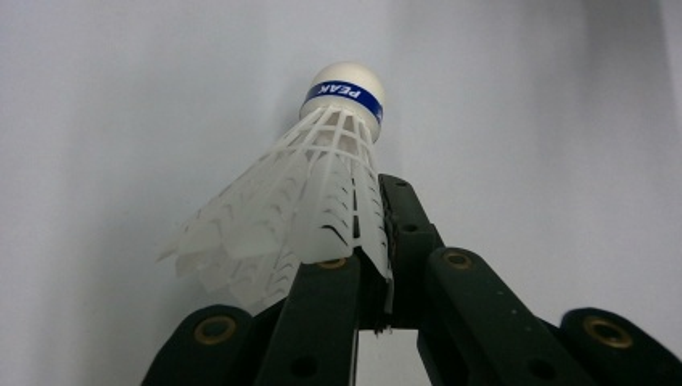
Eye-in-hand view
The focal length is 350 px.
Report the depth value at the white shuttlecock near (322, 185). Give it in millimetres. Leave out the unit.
87
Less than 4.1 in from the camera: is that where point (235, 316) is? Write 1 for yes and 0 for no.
1
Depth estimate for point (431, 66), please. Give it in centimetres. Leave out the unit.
15.3
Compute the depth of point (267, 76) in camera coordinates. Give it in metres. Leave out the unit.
0.145
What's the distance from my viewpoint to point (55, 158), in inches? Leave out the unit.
5.1
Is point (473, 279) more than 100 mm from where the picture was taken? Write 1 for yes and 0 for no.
0
